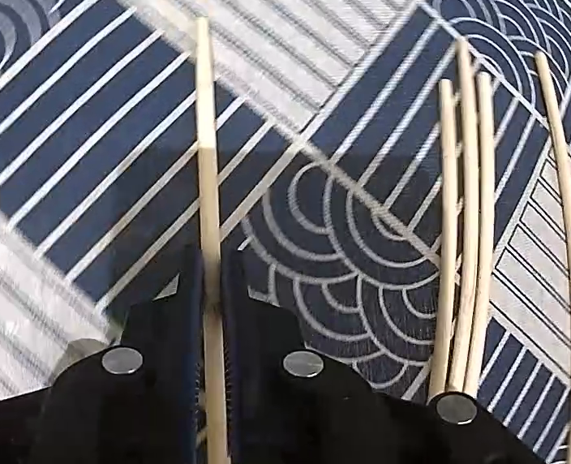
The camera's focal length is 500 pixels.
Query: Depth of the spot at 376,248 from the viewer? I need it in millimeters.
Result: 147
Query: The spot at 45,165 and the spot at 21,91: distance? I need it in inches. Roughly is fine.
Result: 1
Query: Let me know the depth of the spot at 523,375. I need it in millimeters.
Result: 158
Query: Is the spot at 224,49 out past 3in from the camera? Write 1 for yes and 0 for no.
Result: 1
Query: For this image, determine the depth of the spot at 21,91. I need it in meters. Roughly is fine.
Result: 0.12
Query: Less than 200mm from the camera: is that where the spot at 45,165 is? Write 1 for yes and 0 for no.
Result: 1
